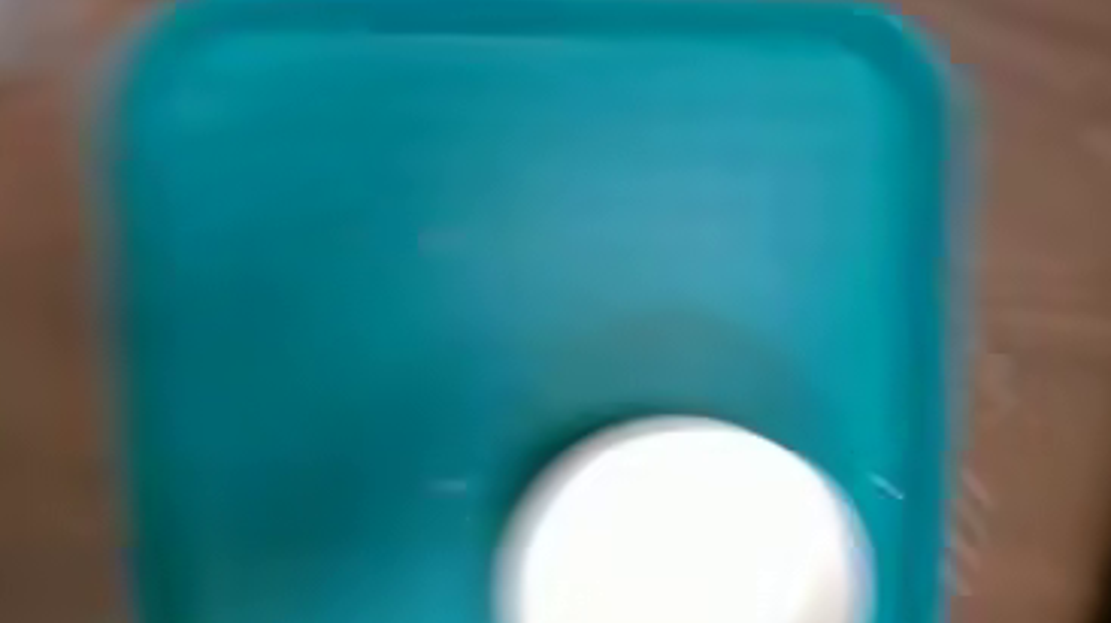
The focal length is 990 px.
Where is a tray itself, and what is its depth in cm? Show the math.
Location: (519, 216)
Edges: (131, 471), (946, 471)
Size in the image = 946 - 131 = 815 px
Real size: about 30.9 cm
Depth = focal length * real size / size in the image = 990 * 30.9 / 815 = 37.5 cm
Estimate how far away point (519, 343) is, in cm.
36.2
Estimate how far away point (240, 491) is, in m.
0.36
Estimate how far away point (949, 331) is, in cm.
38.4
